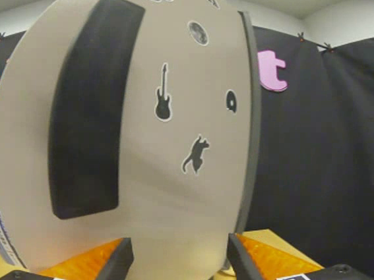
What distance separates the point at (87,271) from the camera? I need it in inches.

3.3

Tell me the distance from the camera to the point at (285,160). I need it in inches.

38.4

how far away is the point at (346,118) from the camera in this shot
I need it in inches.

39.6

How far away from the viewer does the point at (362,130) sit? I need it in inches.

35.7

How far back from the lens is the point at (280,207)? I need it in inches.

37.5

